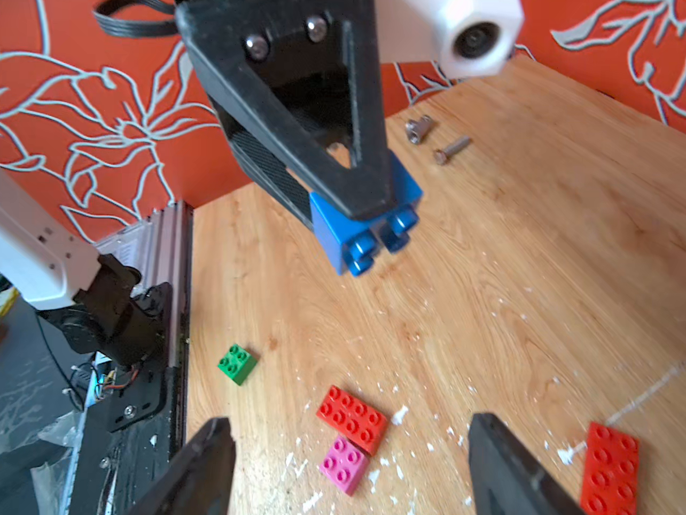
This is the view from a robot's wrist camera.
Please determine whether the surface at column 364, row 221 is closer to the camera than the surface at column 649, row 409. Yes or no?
yes
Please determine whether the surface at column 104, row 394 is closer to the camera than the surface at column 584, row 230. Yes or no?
no
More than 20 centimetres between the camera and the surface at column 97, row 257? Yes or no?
yes
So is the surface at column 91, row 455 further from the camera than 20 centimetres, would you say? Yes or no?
yes
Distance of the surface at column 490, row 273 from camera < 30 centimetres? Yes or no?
no
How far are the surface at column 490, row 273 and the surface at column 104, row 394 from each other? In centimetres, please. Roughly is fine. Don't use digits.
fifty-two centimetres
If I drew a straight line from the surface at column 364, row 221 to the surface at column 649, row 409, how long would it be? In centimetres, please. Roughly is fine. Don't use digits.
thirty-four centimetres
